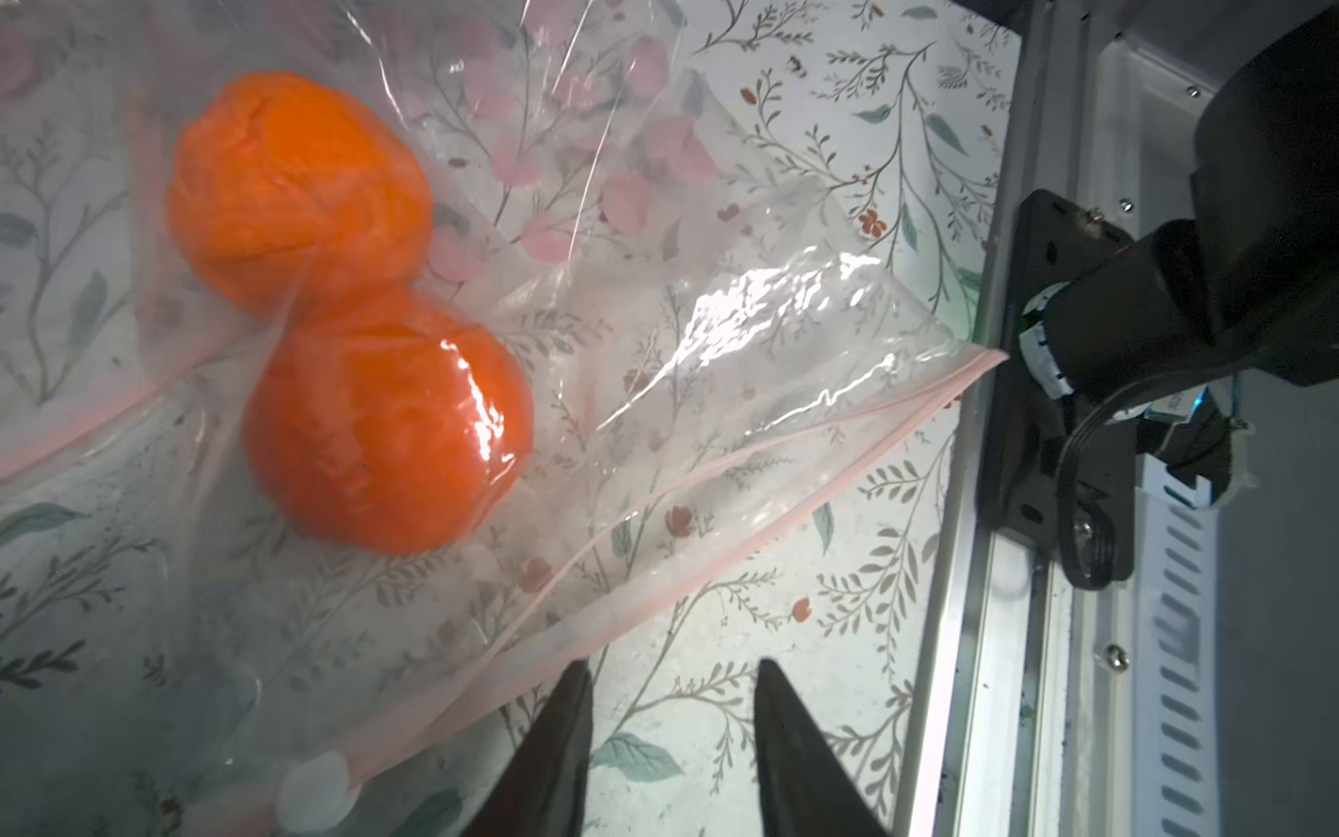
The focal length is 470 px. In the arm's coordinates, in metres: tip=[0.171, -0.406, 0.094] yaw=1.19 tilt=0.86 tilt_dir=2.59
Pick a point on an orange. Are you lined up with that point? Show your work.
Orange: pixel (300, 196)
Going straight down, the gripper lands at: (628, 654)
Offset right in the image ≈ -0.100 m
Offset up in the image ≈ 0.112 m
Image right, in the arm's axes = (cos(yaw), sin(yaw)) = (cos(1.19), sin(1.19)) = (0.372, 0.928)
Image up, in the arm's axes = (-sin(yaw), cos(yaw)) = (-0.928, 0.372)
Move = offset right × image right + offset up × image up = -0.100 × (0.372, 0.928) + 0.112 × (-0.928, 0.372) = (-0.141, -0.051) m
New position = tip + move = (0.171, -0.406) + (-0.141, -0.051) = (0.030, -0.457) m
Distance to move = √((-0.141)² + (-0.051)²) = 0.150 m
Lined up (within 0.02 m)? 0.150 ≥ 0.02, so no
